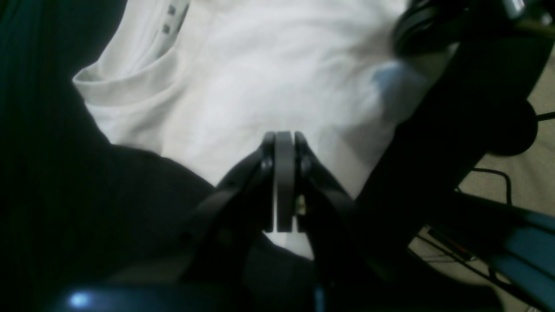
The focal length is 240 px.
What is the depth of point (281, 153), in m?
0.100
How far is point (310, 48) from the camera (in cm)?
19.2
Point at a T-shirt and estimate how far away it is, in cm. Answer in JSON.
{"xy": [269, 78], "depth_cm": 20.1}
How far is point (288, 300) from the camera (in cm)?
20.3
